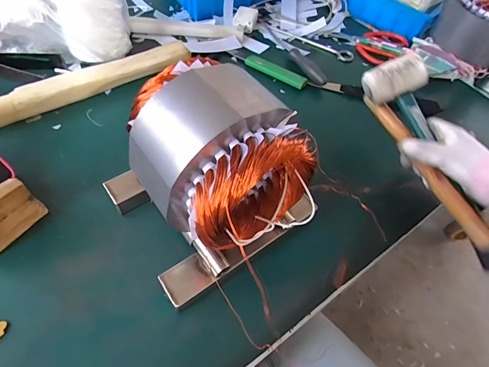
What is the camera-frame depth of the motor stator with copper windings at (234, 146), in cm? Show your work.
Edge pixels: (128, 156), (316, 156)
Actual size across the line of sight ≈ 18.2 cm
Apparent size = 316 - 128 = 188 px
Focal length ≈ 330 px
Depth = focal length · actual size / apparent size = 330 · 18.2 / 188 = 31.9 cm
